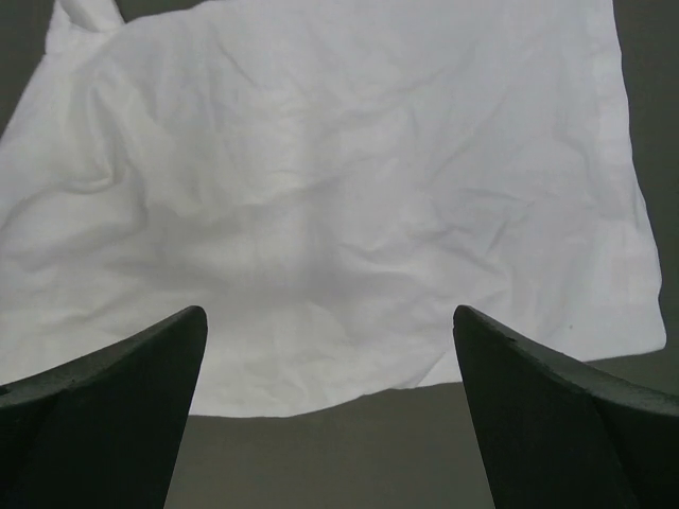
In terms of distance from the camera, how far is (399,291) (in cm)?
32.8

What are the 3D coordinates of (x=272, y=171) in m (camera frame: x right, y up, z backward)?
(-0.054, 0.069, -0.332)

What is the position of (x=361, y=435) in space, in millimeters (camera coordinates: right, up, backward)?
(18, -142, -332)

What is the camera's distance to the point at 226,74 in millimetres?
332

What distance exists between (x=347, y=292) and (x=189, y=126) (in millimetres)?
183

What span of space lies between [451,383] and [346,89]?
0.25 m

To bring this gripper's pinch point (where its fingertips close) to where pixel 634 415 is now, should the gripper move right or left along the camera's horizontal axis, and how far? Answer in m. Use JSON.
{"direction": "right", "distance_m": 0.047}

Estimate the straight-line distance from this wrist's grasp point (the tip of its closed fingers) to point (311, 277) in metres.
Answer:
0.18

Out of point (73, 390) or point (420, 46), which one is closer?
point (73, 390)

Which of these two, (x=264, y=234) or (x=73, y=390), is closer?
(x=73, y=390)

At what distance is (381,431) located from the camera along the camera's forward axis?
0.33 m

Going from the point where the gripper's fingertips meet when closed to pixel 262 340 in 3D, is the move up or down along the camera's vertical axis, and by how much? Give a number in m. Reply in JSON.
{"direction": "down", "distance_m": 0.042}

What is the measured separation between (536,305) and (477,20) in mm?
229

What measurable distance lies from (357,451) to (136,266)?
0.22 m

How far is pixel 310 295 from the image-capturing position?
1.087ft

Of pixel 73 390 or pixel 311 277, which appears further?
pixel 311 277

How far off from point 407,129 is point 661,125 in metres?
0.20

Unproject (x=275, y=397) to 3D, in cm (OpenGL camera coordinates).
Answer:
(-4.7, -10.2, -30.5)

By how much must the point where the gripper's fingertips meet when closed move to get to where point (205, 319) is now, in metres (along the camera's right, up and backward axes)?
(-0.045, -0.002, 0.000)

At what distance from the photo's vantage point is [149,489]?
0.337 ft

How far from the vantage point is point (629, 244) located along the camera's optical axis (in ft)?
1.05

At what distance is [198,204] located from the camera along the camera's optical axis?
0.34m

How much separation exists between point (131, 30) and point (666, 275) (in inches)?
18.43

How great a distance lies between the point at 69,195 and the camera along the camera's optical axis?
30.3 centimetres

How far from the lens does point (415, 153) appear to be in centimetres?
32.7
